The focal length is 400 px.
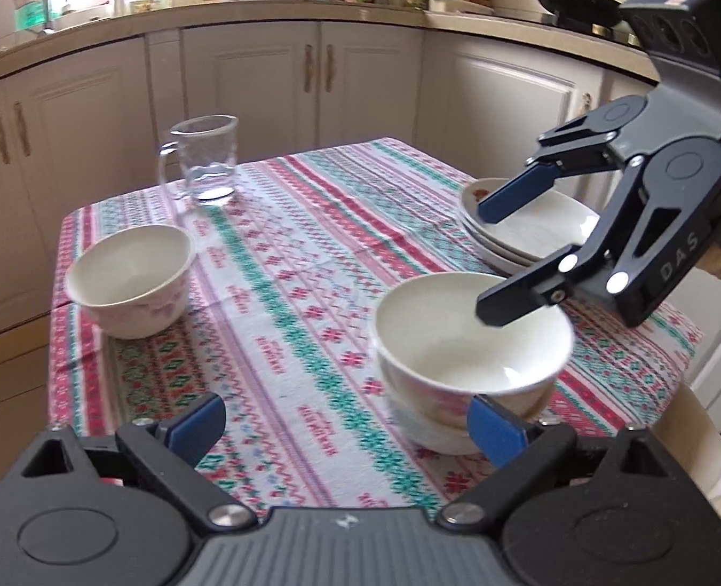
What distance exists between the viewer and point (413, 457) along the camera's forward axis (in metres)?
0.220

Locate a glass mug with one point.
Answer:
[205, 159]

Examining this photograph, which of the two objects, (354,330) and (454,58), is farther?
(454,58)

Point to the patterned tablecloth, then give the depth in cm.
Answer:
(298, 277), 35.1 cm

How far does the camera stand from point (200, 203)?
45.9cm

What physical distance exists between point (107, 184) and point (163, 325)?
81.8cm

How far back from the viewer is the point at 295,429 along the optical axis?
23.1 centimetres

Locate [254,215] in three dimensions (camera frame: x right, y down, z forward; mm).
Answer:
(-121, -89, 439)

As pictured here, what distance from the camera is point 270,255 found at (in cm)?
37.7

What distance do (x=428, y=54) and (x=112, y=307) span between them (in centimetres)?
123.7

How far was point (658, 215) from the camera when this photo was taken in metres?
0.117

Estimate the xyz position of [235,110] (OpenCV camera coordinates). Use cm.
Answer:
(-32.7, -48.6, 94.2)

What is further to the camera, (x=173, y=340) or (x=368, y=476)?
(x=173, y=340)

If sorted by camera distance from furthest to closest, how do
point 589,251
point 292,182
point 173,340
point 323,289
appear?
point 292,182, point 323,289, point 173,340, point 589,251

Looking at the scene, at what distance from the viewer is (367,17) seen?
929 millimetres

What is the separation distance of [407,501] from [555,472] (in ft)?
0.467

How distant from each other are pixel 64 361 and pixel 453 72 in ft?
3.961

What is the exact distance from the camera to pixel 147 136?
843 mm

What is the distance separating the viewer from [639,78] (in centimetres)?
60.8
